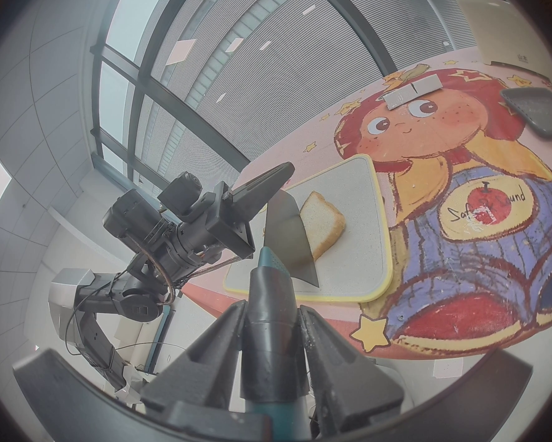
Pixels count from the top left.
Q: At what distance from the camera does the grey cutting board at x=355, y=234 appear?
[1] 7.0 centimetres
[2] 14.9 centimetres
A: 2
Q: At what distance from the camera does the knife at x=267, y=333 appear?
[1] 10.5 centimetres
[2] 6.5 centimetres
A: 2
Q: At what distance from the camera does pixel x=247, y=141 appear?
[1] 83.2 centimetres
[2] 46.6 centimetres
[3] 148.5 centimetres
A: 3
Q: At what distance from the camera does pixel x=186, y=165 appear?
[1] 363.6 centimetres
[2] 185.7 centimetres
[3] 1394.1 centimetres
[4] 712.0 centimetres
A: 2
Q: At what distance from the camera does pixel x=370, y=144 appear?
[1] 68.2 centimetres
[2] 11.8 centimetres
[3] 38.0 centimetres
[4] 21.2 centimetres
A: 4
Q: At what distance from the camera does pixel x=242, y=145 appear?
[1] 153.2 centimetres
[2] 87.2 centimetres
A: 1
